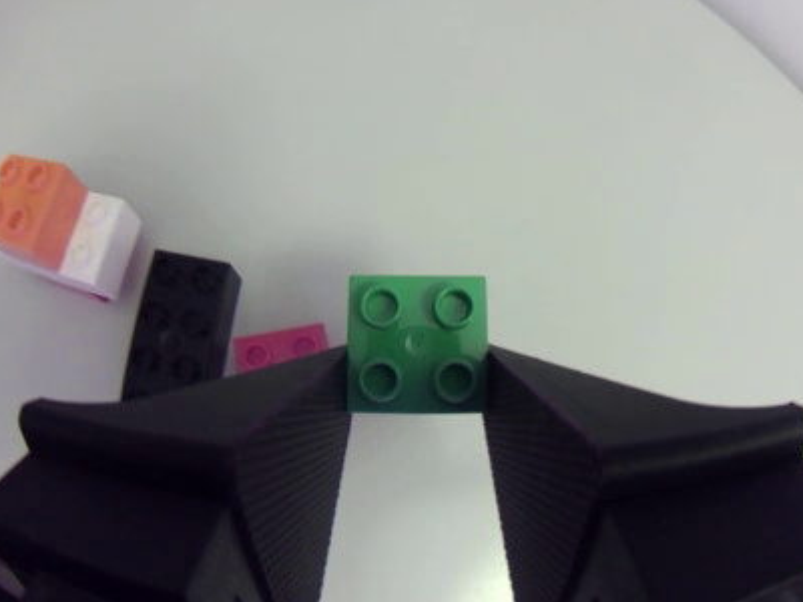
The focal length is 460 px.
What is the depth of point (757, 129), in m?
0.253
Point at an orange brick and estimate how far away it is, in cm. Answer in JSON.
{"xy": [37, 205], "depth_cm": 10.4}
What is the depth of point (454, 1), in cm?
24.4
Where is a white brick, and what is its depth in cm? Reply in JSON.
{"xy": [101, 241], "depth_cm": 12.3}
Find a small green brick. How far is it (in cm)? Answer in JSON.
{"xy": [416, 340], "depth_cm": 9.9}
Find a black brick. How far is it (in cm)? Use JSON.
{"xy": [185, 318], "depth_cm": 13.6}
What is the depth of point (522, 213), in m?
0.195
